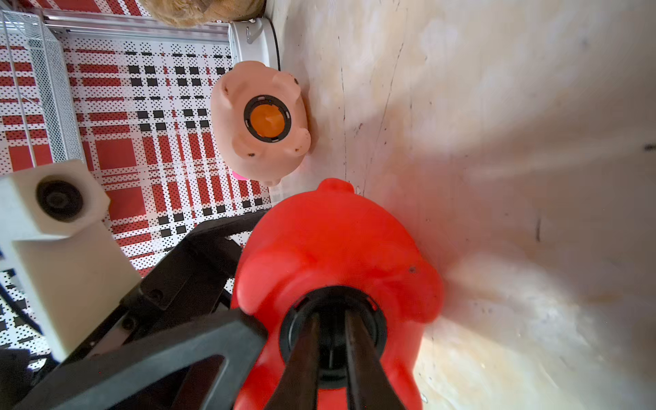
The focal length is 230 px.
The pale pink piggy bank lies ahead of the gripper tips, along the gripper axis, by 175 mm.
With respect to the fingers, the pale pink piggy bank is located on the left.
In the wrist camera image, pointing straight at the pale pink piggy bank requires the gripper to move up.
